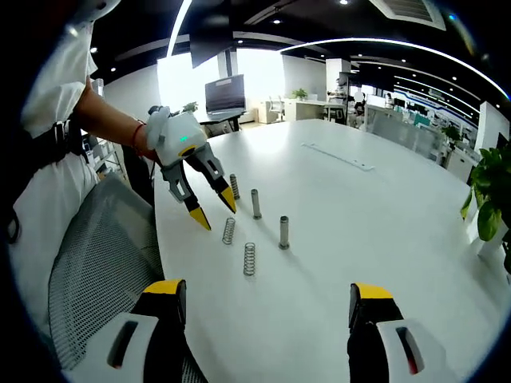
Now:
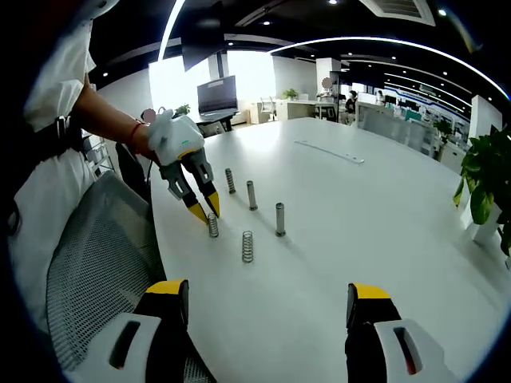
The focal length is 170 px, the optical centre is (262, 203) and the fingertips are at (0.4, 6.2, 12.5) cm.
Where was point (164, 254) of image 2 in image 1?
[164, 256]
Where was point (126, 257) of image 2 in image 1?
[128, 260]
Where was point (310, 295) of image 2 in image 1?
[310, 309]
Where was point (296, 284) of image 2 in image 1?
[297, 298]
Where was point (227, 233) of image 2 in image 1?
[230, 241]
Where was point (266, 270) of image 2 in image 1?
[268, 282]
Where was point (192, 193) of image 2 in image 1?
[194, 196]
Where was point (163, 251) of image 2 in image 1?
[163, 253]
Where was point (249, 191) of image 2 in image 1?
[253, 199]
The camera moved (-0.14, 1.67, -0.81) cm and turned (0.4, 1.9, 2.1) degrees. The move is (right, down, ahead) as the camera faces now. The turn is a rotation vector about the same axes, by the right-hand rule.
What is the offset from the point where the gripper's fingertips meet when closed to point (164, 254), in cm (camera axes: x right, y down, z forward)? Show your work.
Same point in image 1: (164, 256)
Lens distortion: too large to triangulate
Depth: about 24.4 cm
Right of the camera: about -16.6 cm
Down from the camera: about 8.7 cm
From the fingertips = (right, down, depth) - fingertips = (-16.6, 8.7, 24.4) - (0.4, 6.2, 12.5) = (-17.0, 2.5, 11.9) cm
Between the fingers? no
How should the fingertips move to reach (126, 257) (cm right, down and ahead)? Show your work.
Same point in image 1: (128, 260)
Lens distortion: too large to triangulate
Depth: about 19.9 cm
Right of the camera: about -22.1 cm
Down from the camera: about 8.7 cm
From the fingertips = (right, down, depth) - fingertips = (-22.1, 8.7, 19.9) - (0.4, 6.2, 12.5) = (-22.5, 2.5, 7.4) cm
Between the fingers? no
